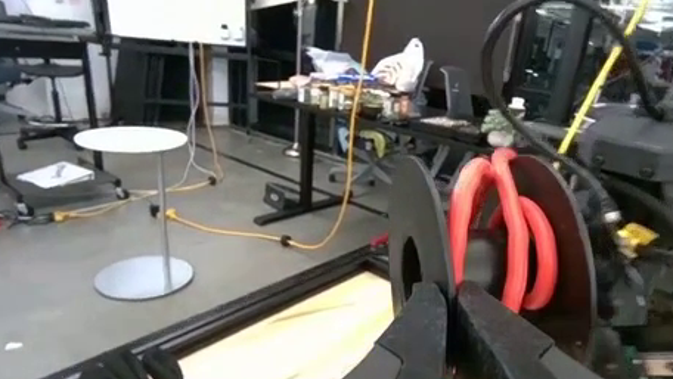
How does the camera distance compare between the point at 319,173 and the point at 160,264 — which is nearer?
the point at 160,264

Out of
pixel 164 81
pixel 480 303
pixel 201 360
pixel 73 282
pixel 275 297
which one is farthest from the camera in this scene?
pixel 164 81

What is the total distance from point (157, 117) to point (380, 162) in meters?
2.388

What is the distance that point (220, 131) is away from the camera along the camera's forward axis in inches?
214.96

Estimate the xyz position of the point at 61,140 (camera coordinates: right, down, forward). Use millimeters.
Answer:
(-2186, -379, 4122)

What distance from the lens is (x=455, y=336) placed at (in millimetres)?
86

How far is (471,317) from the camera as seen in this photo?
8.0cm

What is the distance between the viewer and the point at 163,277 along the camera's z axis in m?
2.304

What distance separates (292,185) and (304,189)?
0.571 metres

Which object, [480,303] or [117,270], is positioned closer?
[480,303]

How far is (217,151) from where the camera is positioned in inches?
186.03

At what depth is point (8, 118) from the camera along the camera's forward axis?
12.810 feet

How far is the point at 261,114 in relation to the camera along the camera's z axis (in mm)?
5464

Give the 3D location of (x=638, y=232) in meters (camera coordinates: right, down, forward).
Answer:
(0.167, 0.023, 0.246)

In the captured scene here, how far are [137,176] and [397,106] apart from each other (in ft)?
7.241

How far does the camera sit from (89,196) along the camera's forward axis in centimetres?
321.8

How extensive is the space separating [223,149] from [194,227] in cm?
193.8

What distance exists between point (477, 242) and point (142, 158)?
4299 mm

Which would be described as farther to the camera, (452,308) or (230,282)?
(230,282)

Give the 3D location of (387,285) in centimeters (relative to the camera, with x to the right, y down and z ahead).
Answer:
(7.5, 14.1, 68.8)

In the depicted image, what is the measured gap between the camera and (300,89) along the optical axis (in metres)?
2.536

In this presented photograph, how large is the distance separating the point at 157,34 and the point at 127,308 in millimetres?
3078

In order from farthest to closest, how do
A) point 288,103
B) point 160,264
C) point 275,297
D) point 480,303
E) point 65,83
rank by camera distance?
point 65,83 → point 288,103 → point 160,264 → point 275,297 → point 480,303
